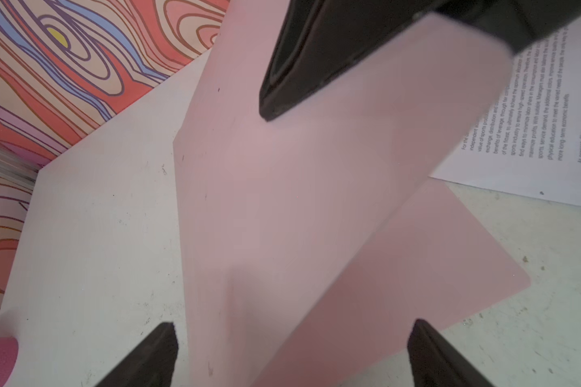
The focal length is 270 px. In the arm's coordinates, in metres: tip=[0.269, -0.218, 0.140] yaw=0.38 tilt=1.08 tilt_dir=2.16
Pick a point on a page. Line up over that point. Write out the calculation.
Page: at (572, 138)
Going straight down, the gripper lands at: (350, 357)
Gap right in the image ≈ 0.183 m
Gap up in the image ≈ 0.127 m
Image right, in the arm's axes = (cos(yaw), sin(yaw)) = (cos(0.38), sin(0.38)) = (0.929, 0.371)
Image up, in the arm's axes = (-sin(yaw), cos(yaw)) = (-0.371, 0.929)
Move = gap right × image right + gap up × image up = 0.183 × (0.929, 0.371) + 0.127 × (-0.371, 0.929) = (0.123, 0.186) m
Goal = tip + move = (0.269, -0.218) + (0.123, 0.186) = (0.392, -0.032) m
Length of the move = √(0.123² + 0.186²) = 0.223 m
Already lined up (within 0.02 m)? 0.223 ≥ 0.02, so no
